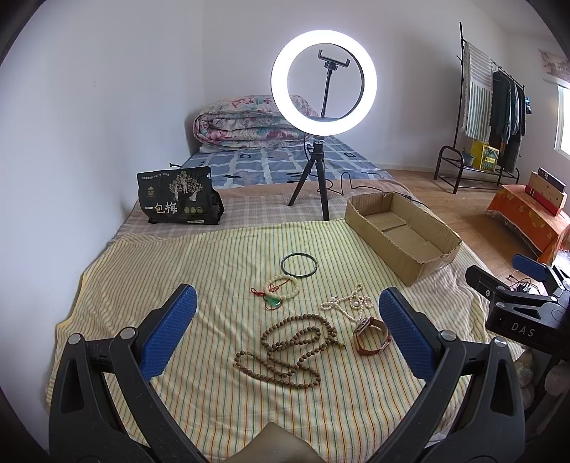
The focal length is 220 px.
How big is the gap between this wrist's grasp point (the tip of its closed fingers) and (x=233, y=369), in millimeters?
207

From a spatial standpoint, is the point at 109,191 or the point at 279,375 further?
the point at 109,191

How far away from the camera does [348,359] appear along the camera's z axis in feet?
0.834

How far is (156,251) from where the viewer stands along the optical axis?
43.6 centimetres

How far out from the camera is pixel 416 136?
5.803 ft

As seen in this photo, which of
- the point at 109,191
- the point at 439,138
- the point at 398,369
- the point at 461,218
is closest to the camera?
the point at 398,369

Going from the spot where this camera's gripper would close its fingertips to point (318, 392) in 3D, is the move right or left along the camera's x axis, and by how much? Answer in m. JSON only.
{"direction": "right", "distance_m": 0.042}

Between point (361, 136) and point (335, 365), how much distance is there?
6.262 ft

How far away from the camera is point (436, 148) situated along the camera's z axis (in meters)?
1.830

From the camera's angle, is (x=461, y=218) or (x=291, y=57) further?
(x=461, y=218)

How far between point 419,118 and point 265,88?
1.466 metres

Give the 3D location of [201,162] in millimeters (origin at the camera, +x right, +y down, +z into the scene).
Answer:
(-448, -331, 1079)

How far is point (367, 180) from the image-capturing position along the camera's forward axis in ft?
2.578

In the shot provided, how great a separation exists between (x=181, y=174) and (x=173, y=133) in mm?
636

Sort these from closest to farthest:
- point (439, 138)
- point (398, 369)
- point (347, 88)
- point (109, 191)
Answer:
point (398, 369) < point (109, 191) < point (347, 88) < point (439, 138)

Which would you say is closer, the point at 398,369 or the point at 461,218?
the point at 398,369

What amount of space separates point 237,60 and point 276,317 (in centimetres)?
172.7

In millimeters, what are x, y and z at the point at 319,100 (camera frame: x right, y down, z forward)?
(271, -1016, 1575)

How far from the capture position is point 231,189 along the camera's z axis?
72.1 centimetres

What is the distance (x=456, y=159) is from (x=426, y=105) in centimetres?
63.6

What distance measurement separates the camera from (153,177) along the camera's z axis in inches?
19.36

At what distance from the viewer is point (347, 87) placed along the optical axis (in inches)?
59.61

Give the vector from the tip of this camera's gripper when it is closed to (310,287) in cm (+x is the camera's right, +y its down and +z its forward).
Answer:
(4.3, 7.4, 23.9)

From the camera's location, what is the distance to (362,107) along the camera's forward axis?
0.455m

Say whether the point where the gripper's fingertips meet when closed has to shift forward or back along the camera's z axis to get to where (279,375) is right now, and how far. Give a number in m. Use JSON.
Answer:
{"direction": "forward", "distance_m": 0.108}

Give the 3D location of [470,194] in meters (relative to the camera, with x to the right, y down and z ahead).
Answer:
(1.786, -0.291, 1.552)

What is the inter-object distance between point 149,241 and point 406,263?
56.4 cm
